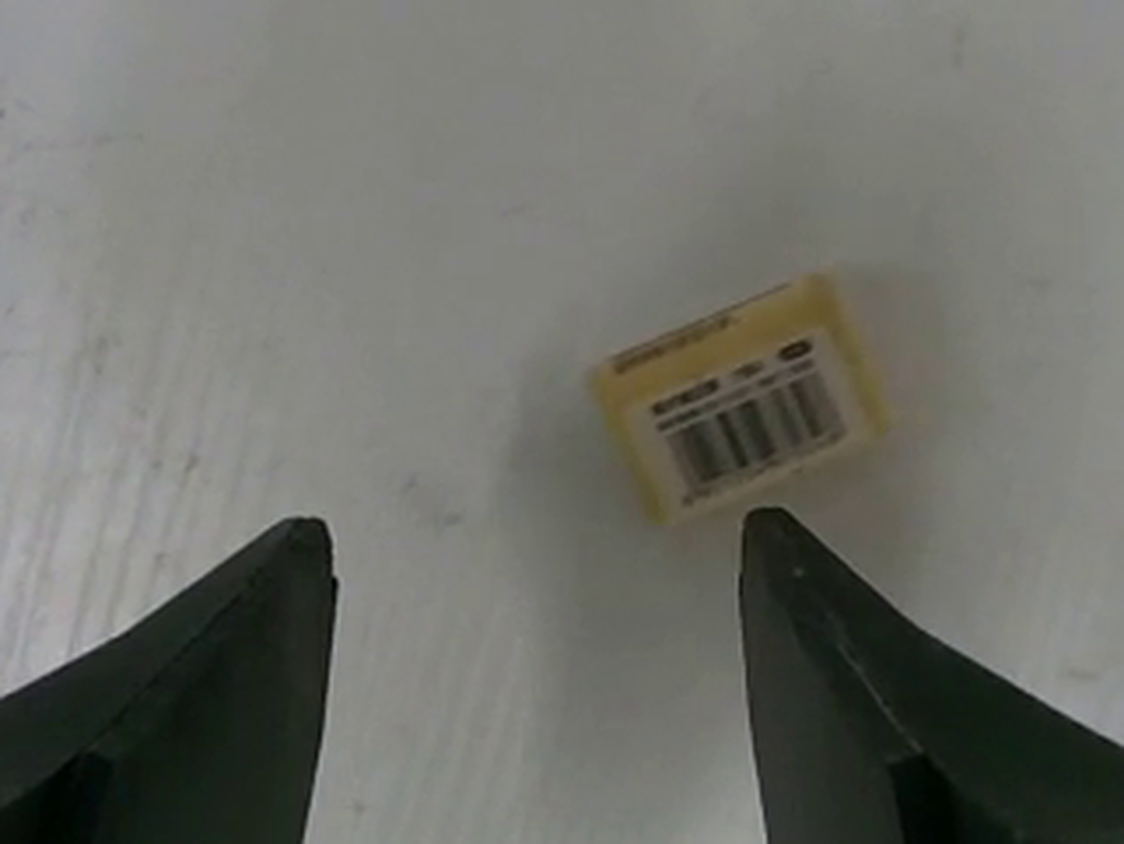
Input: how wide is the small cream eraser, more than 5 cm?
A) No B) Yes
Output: A
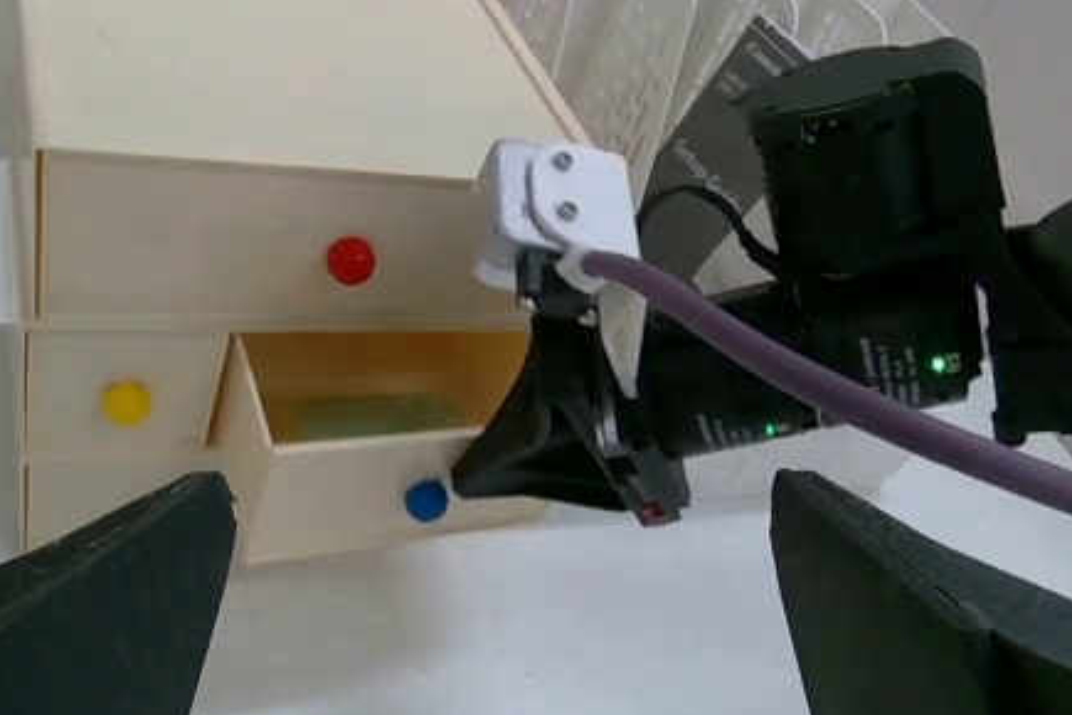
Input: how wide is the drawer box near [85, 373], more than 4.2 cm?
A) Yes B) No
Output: A
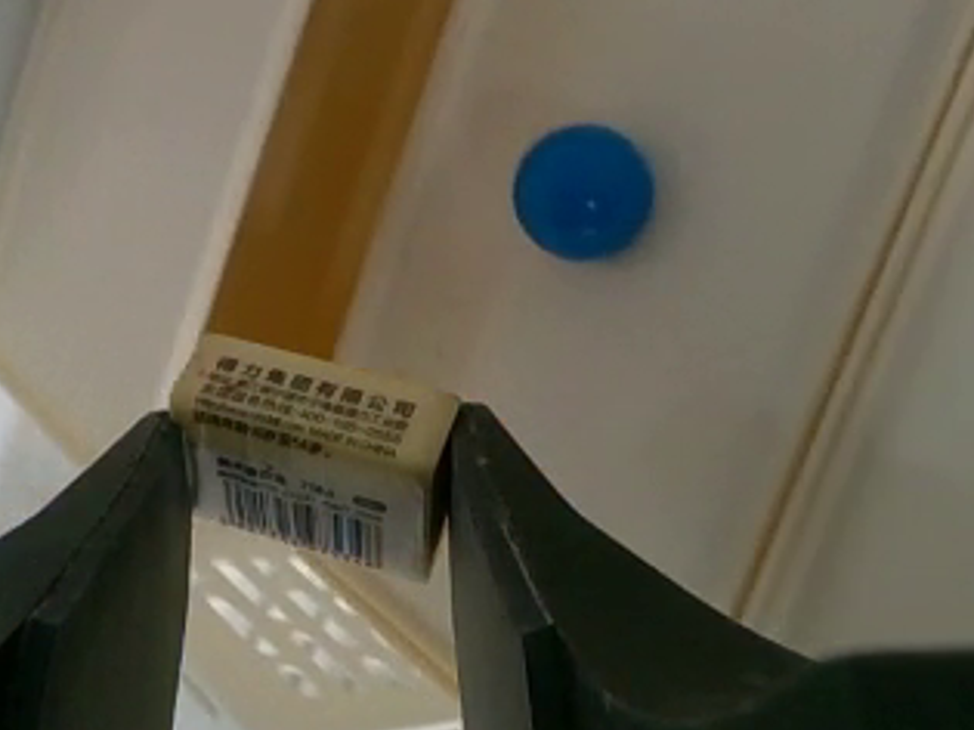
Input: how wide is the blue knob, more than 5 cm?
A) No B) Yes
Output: A
